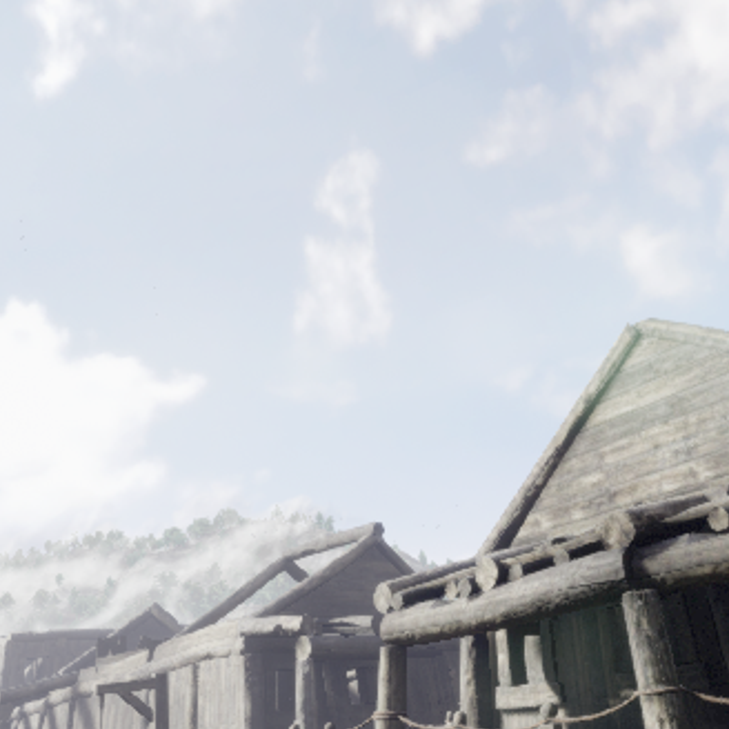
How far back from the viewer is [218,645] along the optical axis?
17963 millimetres

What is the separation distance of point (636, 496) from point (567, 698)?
10.6 feet

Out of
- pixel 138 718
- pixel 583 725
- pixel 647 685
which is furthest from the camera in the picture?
pixel 138 718

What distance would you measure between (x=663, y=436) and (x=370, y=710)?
12.0m

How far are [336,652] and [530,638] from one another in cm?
488

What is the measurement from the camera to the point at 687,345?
35.7ft

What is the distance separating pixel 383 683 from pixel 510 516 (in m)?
3.72

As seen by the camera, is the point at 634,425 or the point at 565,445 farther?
the point at 565,445

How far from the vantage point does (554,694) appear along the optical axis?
35.5 ft

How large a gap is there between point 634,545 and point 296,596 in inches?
486

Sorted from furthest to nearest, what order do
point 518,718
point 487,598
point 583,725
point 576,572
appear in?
point 518,718, point 583,725, point 487,598, point 576,572

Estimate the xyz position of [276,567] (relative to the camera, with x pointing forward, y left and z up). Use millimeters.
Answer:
(24429, 2932, -7011)

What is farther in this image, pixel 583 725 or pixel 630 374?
pixel 630 374

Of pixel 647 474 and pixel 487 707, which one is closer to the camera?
pixel 647 474

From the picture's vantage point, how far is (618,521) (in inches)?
328

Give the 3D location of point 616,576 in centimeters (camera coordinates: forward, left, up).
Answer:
(817, -294, -249)

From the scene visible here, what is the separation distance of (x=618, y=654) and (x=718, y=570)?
344 cm

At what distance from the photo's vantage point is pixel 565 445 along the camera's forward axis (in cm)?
1227

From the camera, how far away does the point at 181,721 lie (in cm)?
1839

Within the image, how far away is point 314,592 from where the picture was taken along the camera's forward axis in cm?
1950

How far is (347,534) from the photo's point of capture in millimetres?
22298

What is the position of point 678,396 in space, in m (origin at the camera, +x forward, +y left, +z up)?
(10.83, -4.88, -0.53)

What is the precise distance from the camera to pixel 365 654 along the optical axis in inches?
664
